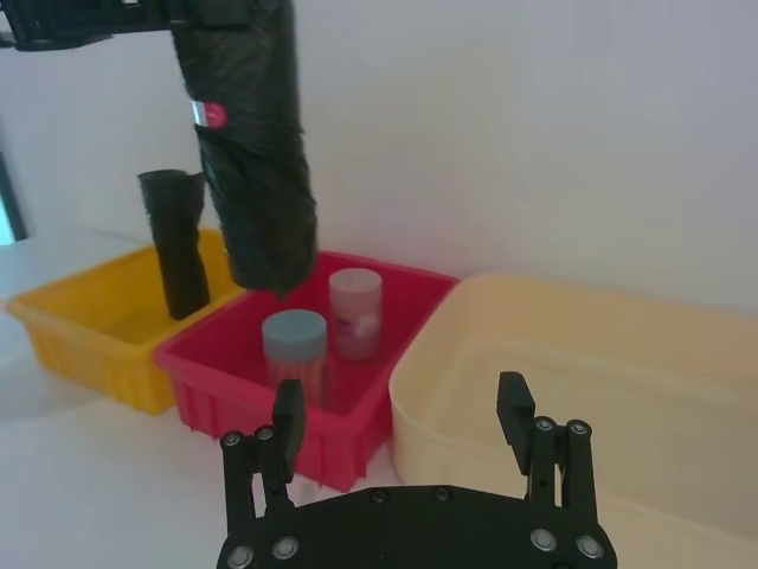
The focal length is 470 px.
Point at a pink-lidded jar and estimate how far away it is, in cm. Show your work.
Pixel: (353, 287)
Edge pixels: (355, 268), (355, 359)
Apparent size = 359 − 268 = 91 px
True size ≈ 8.8 cm
Distance from the camera = focal length × true size ÷ apparent size = 470 × 8.8 ÷ 91 = 45.5 cm
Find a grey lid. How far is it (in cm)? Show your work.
Pixel: (293, 332)
Edge pixels: (263, 336), (326, 336)
Apparent size = 326 − 263 = 63 px
True size ≈ 4.8 cm
Distance from the camera = focal length × true size ÷ apparent size = 470 × 4.8 ÷ 63 = 35.8 cm
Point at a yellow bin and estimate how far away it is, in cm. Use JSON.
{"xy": [116, 299], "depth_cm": 51.1}
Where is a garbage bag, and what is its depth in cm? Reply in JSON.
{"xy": [241, 71], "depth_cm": 18.8}
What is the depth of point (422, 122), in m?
0.480
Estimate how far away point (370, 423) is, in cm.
31.2
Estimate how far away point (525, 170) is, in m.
0.454
